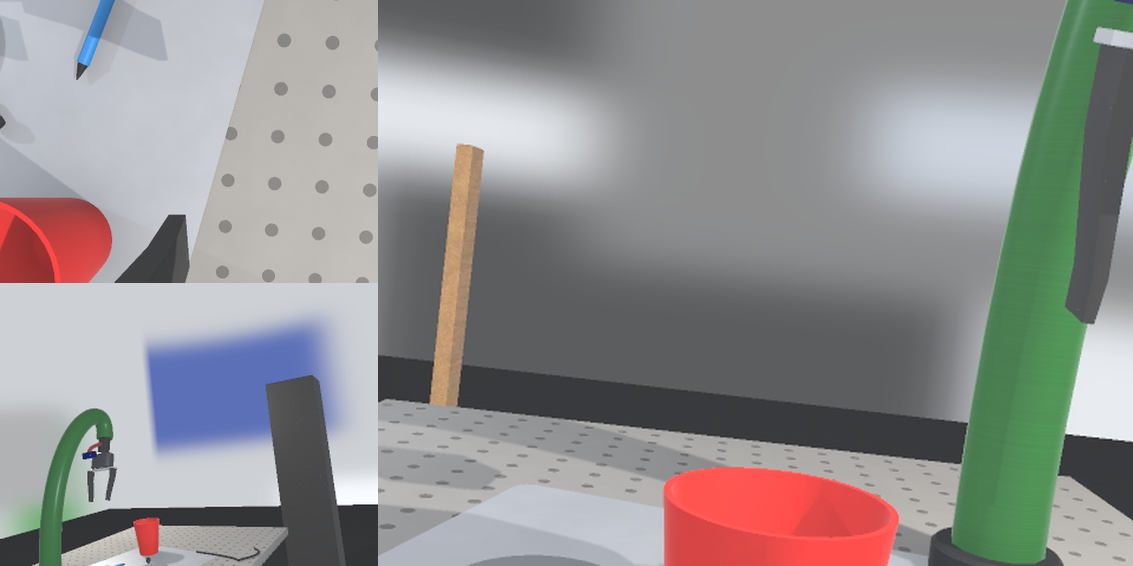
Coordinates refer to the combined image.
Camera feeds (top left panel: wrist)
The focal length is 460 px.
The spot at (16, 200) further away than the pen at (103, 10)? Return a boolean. false
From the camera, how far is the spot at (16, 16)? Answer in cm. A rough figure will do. Estimated at 38 centimeters.
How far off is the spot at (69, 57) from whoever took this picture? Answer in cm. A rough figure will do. It's 37 centimeters away.
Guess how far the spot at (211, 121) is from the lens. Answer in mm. Roughly 350 millimeters.
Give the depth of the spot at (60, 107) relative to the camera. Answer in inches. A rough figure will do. Maybe 15 inches.
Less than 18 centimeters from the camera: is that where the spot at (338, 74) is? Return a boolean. false
